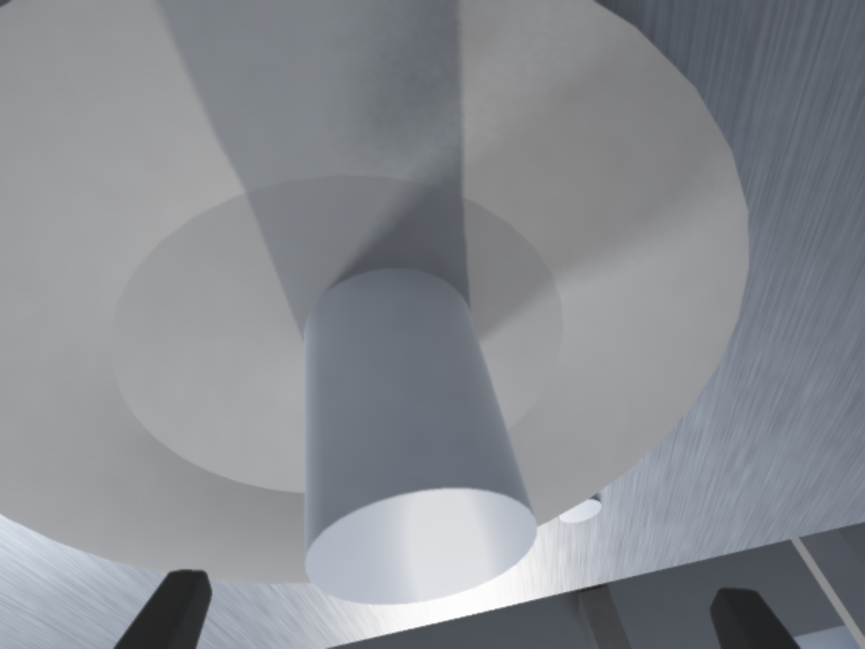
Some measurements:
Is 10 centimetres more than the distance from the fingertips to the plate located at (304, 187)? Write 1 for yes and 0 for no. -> 1
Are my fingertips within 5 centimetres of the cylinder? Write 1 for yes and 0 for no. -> 1
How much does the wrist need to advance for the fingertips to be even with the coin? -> 10.1 centimetres
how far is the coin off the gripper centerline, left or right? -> right 5.5 centimetres
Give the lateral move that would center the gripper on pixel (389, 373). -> left 1.4 centimetres
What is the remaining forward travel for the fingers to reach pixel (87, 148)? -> 3.7 centimetres
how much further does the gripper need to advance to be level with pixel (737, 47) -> 7.0 centimetres
